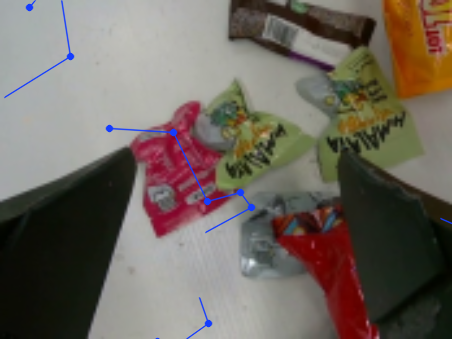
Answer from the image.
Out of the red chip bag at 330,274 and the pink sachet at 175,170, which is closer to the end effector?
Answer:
The red chip bag
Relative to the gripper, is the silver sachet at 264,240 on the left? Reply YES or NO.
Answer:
NO
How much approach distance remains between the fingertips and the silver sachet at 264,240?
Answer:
About 31 mm
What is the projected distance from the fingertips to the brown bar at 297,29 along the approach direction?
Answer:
About 176 mm
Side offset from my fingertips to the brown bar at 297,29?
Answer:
45 mm right
